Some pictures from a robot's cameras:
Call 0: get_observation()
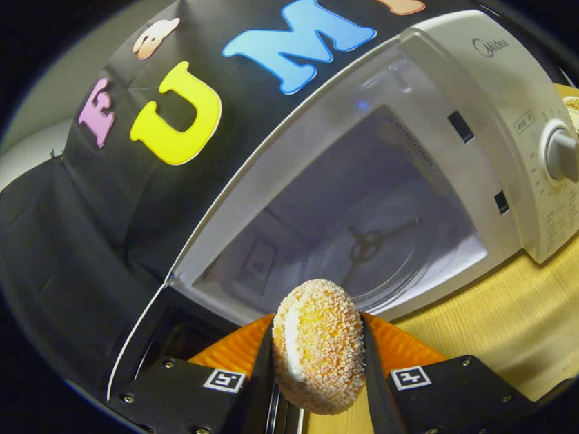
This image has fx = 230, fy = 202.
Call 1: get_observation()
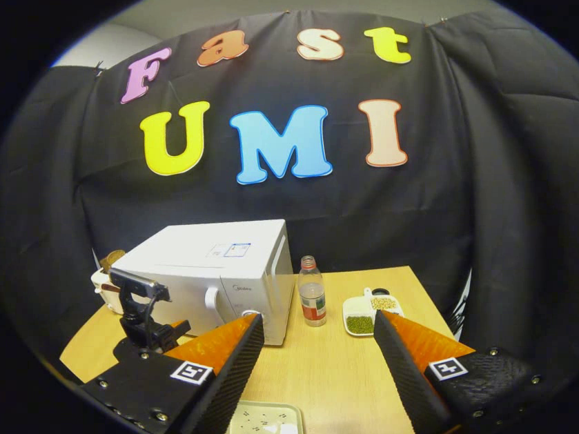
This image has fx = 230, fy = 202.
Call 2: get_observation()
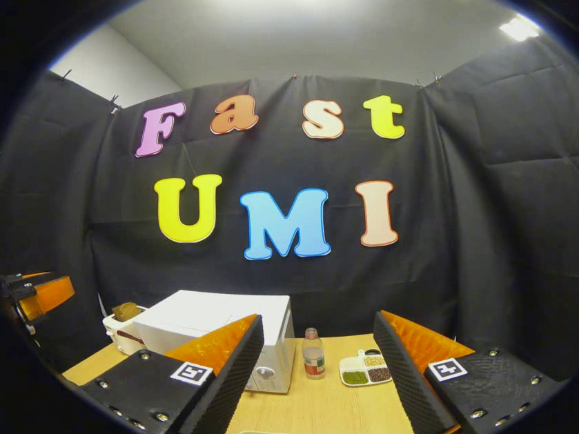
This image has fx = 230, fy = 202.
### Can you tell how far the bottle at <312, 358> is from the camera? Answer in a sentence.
Along the camera's viewing axis, the bottle at <312, 358> is 466 mm out.

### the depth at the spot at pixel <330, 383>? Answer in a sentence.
From the lens, the spot at pixel <330, 383> is about 448 mm away.

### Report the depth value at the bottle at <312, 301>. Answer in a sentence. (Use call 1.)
The bottle at <312, 301> is at a depth of 469 mm.

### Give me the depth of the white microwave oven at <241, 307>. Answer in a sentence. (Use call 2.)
The camera sees the white microwave oven at <241, 307> at a depth of 567 mm.

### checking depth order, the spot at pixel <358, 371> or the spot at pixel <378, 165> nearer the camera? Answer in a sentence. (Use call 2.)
Measured from the camera, the closer of the spot at pixel <358, 371> and the spot at pixel <378, 165> is the spot at pixel <358, 371>.

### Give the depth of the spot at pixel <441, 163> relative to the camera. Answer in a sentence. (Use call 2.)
The estimated depth of the spot at pixel <441, 163> from the camera is 798 mm.

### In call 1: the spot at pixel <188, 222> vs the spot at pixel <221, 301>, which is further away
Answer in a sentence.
Comparing the spot at pixel <221, 301> and the spot at pixel <188, 222>, the more distant object is the spot at pixel <188, 222>.

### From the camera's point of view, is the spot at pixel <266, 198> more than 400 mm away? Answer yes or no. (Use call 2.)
yes

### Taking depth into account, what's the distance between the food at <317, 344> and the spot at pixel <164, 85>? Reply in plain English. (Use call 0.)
Straight-line distance, the food at <317, 344> to the spot at pixel <164, 85>: 793 mm.

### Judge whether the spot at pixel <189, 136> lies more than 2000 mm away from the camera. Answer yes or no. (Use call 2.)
no

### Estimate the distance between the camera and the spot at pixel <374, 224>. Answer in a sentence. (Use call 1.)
Along the camera's viewing axis, the spot at pixel <374, 224> is 785 mm out.

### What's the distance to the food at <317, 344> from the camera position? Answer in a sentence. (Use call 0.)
The food at <317, 344> has a depth from the camera of 90 mm.

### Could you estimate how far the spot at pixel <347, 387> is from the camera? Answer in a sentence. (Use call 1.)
The spot at pixel <347, 387> appears at a camera distance of 303 mm.

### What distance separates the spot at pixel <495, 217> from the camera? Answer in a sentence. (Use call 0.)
Seen from the camera, the spot at pixel <495, 217> lies at a depth of 114 mm.

